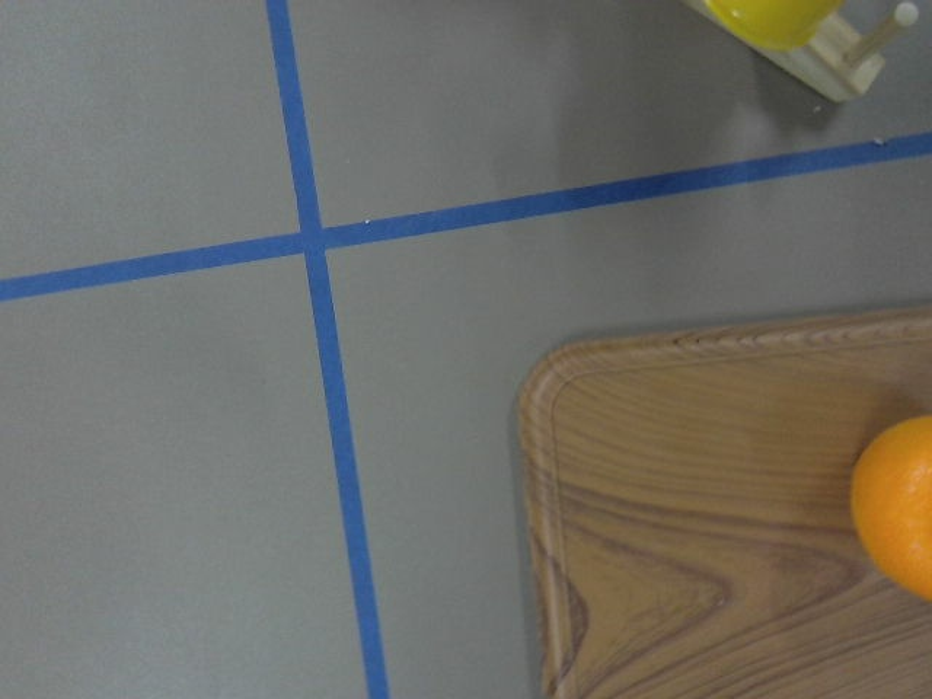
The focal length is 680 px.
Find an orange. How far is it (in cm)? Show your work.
Location: (891, 484)
Endpoints: (891, 427), (891, 578)
Size in pixels = 578 - 427 = 151 px
True size ≈ 6.0 cm
Distance from the camera = focal length × true size / size in pixels = 680 × 6.0 / 151 = 27.0 cm
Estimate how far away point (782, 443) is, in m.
0.305
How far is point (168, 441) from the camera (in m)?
0.327
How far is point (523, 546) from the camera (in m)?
0.318
